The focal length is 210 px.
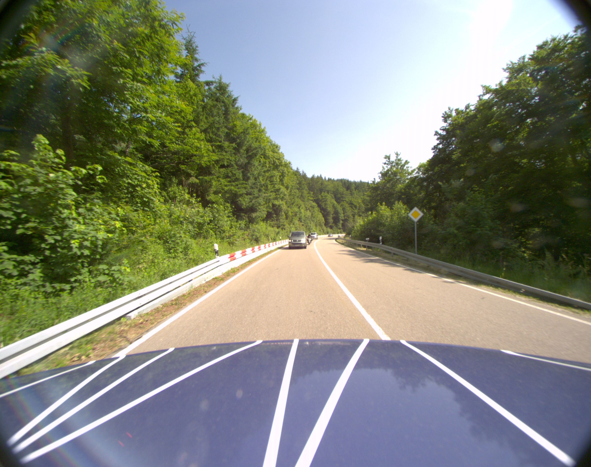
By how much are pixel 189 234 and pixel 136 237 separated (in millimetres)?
4345

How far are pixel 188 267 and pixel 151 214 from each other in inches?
117

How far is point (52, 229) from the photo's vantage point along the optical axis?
436 cm

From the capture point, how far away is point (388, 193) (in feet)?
191

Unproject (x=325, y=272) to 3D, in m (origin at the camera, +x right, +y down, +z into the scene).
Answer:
(1.21, 1.54, 8.77)

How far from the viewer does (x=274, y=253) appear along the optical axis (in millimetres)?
18323

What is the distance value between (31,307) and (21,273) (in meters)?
1.08

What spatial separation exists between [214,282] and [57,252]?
3.82 metres

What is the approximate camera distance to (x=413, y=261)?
34.2ft

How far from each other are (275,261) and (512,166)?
17225 mm

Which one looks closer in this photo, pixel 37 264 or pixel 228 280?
pixel 37 264

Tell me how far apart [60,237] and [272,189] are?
89.5 feet

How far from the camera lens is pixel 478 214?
10.5 metres

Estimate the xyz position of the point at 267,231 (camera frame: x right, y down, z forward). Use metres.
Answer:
(-4.53, -0.61, 32.07)

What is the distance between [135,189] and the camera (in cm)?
935

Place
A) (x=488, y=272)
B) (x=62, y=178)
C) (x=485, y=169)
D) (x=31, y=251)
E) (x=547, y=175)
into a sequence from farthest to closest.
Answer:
(x=485, y=169), (x=547, y=175), (x=488, y=272), (x=31, y=251), (x=62, y=178)

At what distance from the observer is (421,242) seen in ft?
52.2

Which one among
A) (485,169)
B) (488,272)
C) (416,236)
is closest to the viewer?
(488,272)

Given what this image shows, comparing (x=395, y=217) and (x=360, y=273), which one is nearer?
(x=360, y=273)

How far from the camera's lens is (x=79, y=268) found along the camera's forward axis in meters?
5.05

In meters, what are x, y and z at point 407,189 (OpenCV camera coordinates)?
(24.87, -10.37, 46.67)

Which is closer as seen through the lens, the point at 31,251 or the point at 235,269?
the point at 31,251

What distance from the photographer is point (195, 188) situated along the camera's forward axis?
16215mm
